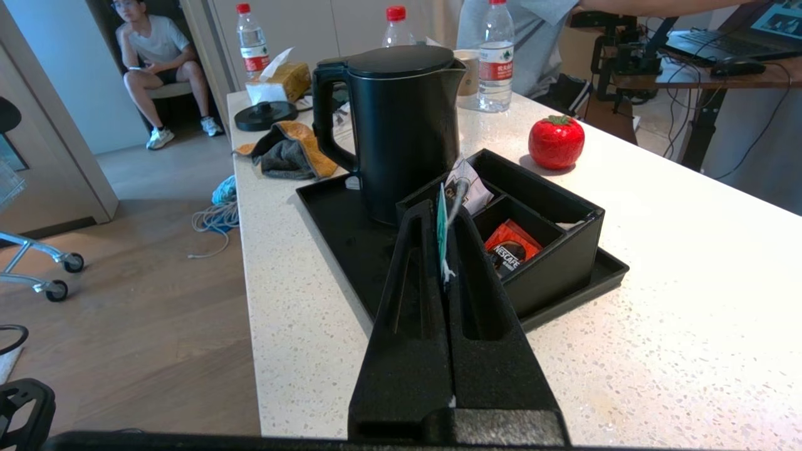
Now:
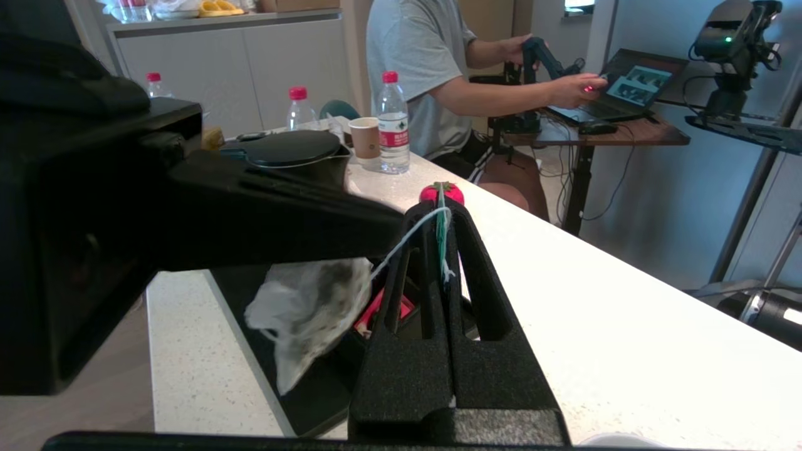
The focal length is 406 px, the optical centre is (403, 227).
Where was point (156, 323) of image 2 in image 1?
[250, 250]
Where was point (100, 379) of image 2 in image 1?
[192, 308]
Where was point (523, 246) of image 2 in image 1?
[659, 193]
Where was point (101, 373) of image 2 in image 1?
[193, 302]
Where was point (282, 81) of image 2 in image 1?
[364, 17]
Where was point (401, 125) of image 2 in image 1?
[506, 55]
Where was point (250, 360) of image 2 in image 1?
[347, 294]
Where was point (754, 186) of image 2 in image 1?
out of view
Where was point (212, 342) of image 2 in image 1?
[307, 273]
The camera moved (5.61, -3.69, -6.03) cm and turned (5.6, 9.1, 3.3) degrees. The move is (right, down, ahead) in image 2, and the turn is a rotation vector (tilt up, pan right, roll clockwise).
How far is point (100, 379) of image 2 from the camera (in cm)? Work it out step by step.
Match in image 1: (192, 308)
Lens distortion: small
Without the rotation = (192, 308) rotated by (-5.6, -9.1, -3.3) degrees = (101, 377)
Shift in y = 377 - 379 = -2 px, too small to triangulate
Depth ≈ 154.8 cm
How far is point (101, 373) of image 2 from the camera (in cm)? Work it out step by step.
Match in image 1: (193, 302)
Lens distortion: small
Without the rotation = (193, 302) rotated by (-5.6, -9.1, -3.3) degrees = (103, 370)
Shift in y = 370 - 373 = -3 px, too small to triangulate
Depth ≈ 157.9 cm
